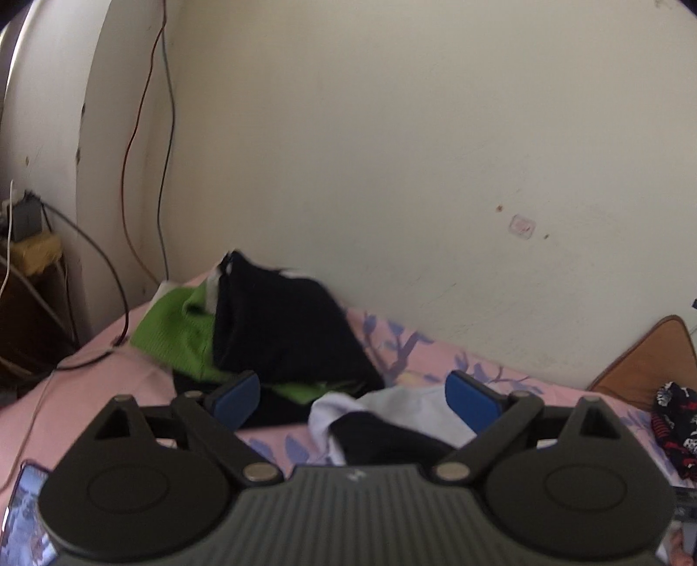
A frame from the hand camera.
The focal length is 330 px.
Not the pixel distance, the real one: how far is pixel (223, 344) from pixel (500, 216)?
Options: 79cm | 36cm
Answer:
36cm
Not the pixel distance, the real one: how far is pixel (289, 356) from pixel (450, 54)?
Options: 40cm | 310cm | 156cm | 79cm
Answer:
40cm
At what distance from the camera does pixel (359, 176) appear?
Options: 22cm | 39cm
Answer:
39cm
Quick one: depth of pixel (123, 201)?
Options: 41cm | 22cm | 75cm | 12cm
Answer:
41cm
What is the depth value of pixel (263, 49)?
Options: 17cm | 122cm | 63cm | 33cm
Answer:
33cm
